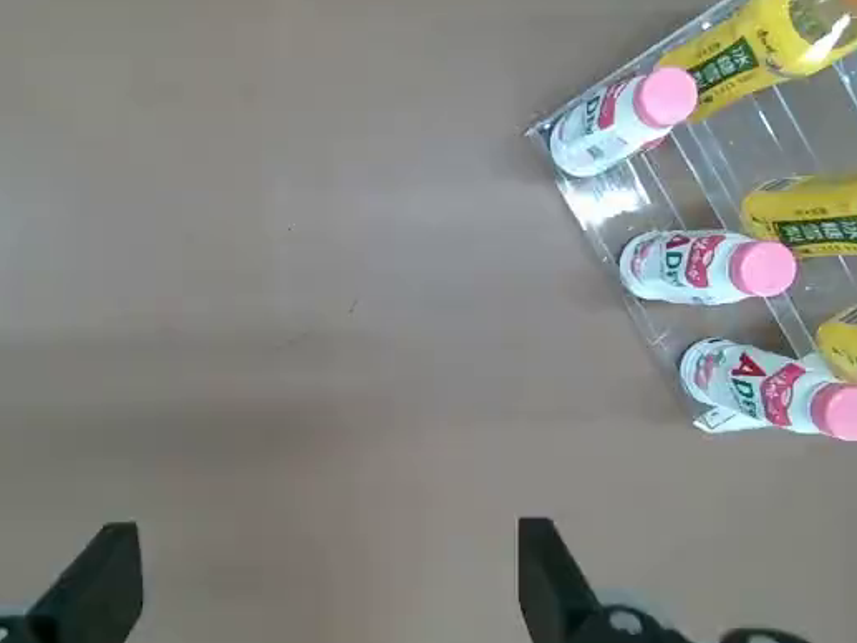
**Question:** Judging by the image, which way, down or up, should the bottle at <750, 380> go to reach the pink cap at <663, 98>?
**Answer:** up

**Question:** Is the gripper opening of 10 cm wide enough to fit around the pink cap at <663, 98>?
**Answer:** Yes

